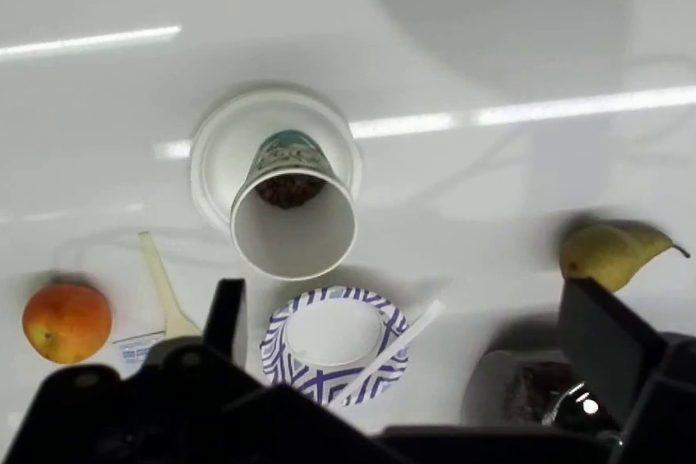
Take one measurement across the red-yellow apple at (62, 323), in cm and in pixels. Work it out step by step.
Real size ≈ 7.7 cm
Edge pixels: (22, 323), (111, 323)
Size in pixels = 111 - 22 = 89 px
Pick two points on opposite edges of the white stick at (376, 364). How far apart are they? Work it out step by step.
Real size ≈ 14.4 cm
Edge pixels: (340, 400), (442, 303)
Size in pixels = sqrt((442 - 340)^2 + (400 - 303)^2) = 141 px
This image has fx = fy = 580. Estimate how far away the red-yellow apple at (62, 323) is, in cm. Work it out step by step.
Distance from the camera = focal length * real size / size in pixels = 580 * 7.7 / 89 = 50.2 cm
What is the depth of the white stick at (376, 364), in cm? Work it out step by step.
Distance from the camera = focal length * real size / size in pixels = 580 * 14.4 / 141 = 59.2 cm
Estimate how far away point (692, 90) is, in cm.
48.4
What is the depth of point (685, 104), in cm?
49.0
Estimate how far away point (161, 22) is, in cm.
44.5
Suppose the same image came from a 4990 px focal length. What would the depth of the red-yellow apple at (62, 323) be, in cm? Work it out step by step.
Distance from the camera = focal length * real size / size in pixels = 4990 * 7.7 / 89 = 431.7 cm
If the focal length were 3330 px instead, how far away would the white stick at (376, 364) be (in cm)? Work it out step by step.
Distance from the camera = focal length * real size / size in pixels = 3330 * 14.4 / 141 = 340.1 cm
